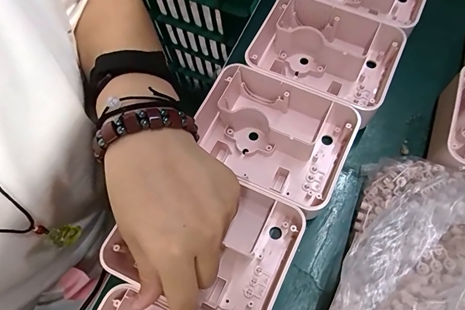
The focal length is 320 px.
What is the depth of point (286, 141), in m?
0.26
